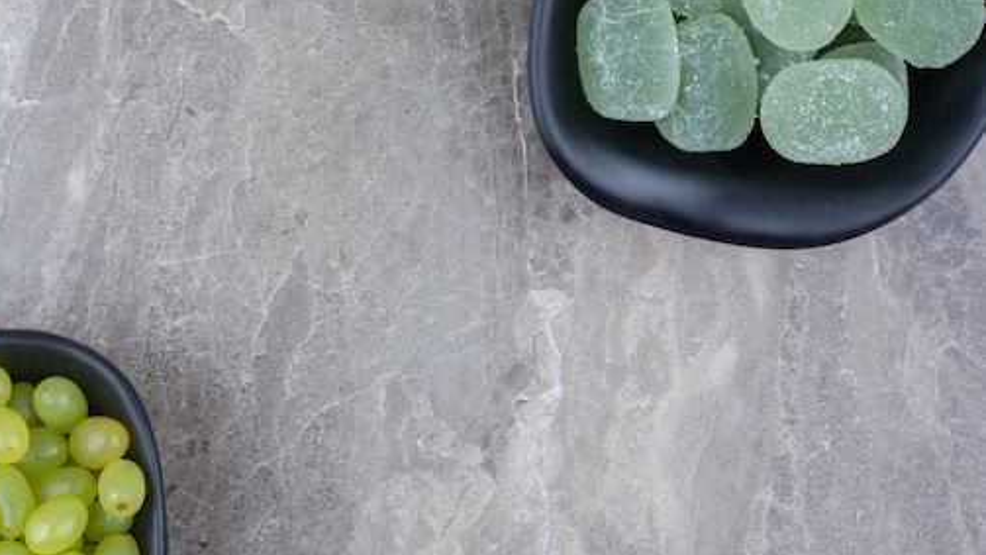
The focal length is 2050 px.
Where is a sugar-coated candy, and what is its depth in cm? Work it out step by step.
Pixel: (834, 112)
Endpoints: (761, 116), (908, 108)
Size in pixels = √((908 − 761)² + (116 − 108)²) = 147 px
Actual size ≈ 3.9 cm
Depth = focal length × actual size ÷ size in pixels = 2050 × 3.9 ÷ 147 = 54.4 cm
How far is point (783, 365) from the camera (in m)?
0.603
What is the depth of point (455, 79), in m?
0.600
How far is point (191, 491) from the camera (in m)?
0.592
